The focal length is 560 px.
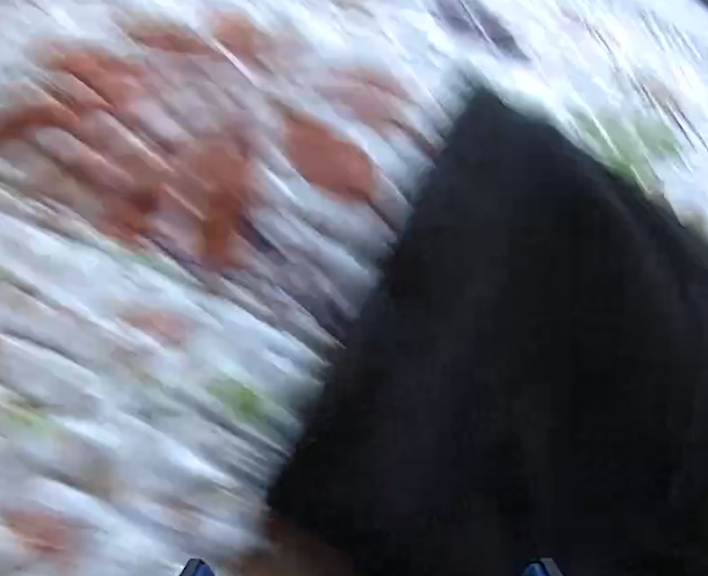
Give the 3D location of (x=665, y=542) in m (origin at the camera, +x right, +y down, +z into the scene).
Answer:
(0.096, 0.072, 0.135)

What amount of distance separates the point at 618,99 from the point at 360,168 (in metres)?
0.214

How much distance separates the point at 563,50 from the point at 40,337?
0.352 meters

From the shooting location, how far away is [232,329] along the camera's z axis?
15.7cm

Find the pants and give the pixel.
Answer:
(621, 394)

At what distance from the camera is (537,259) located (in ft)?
0.573

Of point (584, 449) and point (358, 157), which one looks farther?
point (358, 157)

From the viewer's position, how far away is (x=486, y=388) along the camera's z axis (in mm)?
143

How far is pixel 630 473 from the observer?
14.2cm

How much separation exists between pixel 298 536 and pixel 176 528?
0.101 ft

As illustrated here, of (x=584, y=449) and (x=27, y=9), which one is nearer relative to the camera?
(x=584, y=449)

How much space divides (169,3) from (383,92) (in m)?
0.136

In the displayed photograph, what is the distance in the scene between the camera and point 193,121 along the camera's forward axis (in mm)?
203

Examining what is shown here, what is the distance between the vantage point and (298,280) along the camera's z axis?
17.0 cm

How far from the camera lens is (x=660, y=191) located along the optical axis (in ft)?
0.850

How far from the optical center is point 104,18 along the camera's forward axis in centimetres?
24.3

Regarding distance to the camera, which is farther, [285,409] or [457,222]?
[457,222]

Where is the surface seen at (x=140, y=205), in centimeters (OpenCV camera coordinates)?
(-7.1, -3.0, 17.6)
